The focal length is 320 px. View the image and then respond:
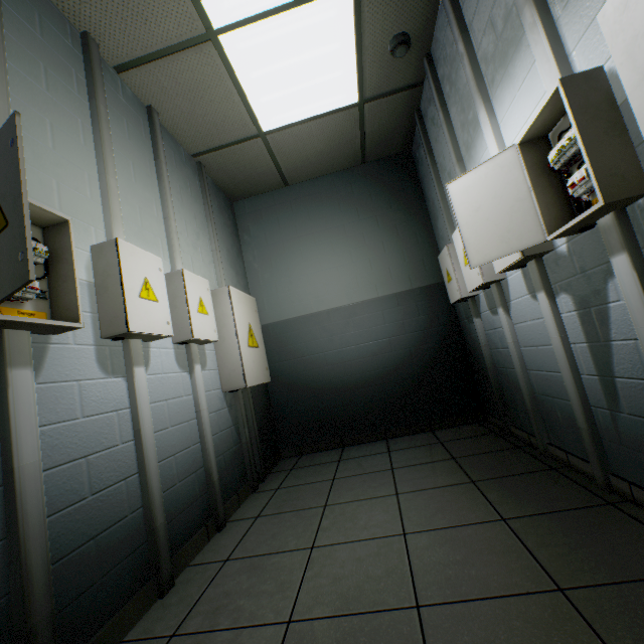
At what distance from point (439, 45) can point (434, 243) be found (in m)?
1.83

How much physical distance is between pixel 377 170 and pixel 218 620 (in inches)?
168

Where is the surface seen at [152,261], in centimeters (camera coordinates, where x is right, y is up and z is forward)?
(-102, 37, 194)

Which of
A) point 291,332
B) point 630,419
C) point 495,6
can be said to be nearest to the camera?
point 630,419

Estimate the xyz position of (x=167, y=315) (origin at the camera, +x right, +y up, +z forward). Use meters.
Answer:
(-0.94, 0.04, 1.96)

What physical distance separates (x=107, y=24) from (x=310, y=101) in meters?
1.54

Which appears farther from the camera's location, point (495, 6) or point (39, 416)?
point (495, 6)

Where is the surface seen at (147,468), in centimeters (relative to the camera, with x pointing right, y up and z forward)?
(-91, -76, 168)

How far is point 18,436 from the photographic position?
1131mm

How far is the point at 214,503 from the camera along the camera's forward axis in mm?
2211

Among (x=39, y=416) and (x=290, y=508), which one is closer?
(x=39, y=416)

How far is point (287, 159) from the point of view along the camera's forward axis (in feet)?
11.9

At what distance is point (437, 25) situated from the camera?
8.00ft

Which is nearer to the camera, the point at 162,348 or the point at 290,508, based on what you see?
the point at 162,348

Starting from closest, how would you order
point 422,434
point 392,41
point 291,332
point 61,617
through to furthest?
point 61,617
point 392,41
point 422,434
point 291,332

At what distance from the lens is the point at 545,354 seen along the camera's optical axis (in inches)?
79.0

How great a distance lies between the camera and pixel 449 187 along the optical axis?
180 centimetres

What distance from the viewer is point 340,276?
394cm

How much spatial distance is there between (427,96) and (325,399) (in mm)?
3266

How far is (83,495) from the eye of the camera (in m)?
1.35

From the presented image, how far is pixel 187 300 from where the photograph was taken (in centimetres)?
224

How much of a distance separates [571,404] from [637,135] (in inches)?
52.3

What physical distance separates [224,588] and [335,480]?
50.0 inches
